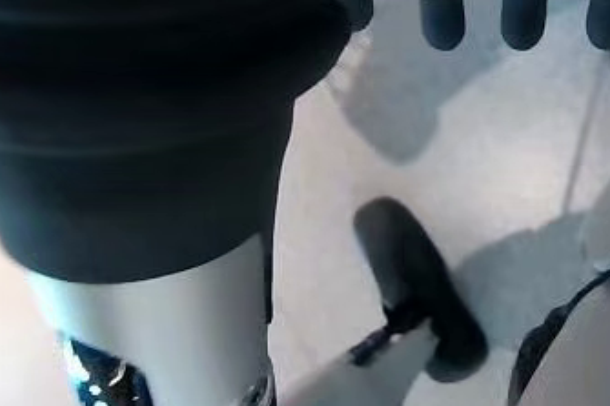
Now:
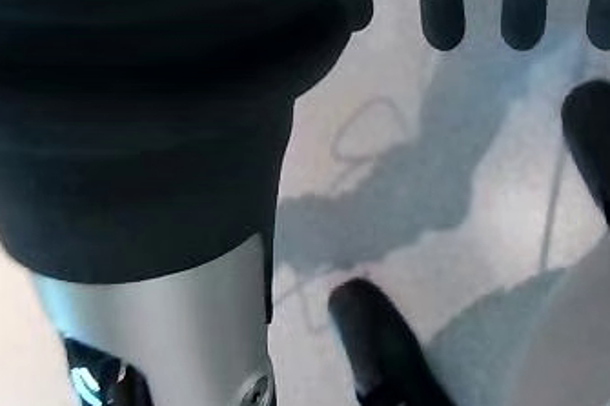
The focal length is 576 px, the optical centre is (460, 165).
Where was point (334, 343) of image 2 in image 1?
[359, 261]
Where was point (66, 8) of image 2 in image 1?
on the gripper
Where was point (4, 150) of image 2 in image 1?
on the gripper
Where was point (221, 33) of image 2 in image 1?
on the gripper
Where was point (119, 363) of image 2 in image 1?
on the gripper
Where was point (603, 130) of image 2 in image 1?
out of view
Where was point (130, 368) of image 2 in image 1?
on the gripper
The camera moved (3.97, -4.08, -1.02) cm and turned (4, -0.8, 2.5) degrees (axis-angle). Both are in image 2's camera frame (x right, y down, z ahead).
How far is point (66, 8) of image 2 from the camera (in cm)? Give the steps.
In image 1: it moves with the camera, so can't triangulate
Estimated depth ≈ 5.5 cm
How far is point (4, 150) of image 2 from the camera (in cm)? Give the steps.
In image 1: it moves with the camera, so can't triangulate
Estimated depth ≈ 6.4 cm
